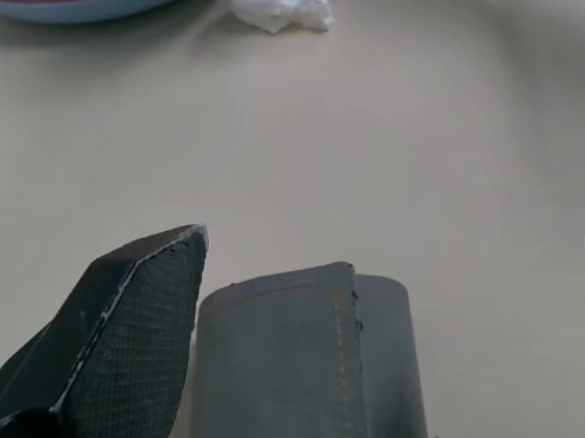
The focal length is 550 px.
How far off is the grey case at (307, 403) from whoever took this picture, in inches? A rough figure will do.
5
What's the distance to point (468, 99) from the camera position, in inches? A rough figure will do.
9
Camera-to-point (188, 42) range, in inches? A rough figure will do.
11
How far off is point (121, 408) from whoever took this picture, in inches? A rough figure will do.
3
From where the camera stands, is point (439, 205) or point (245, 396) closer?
point (245, 396)
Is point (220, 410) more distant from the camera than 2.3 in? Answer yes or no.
Yes
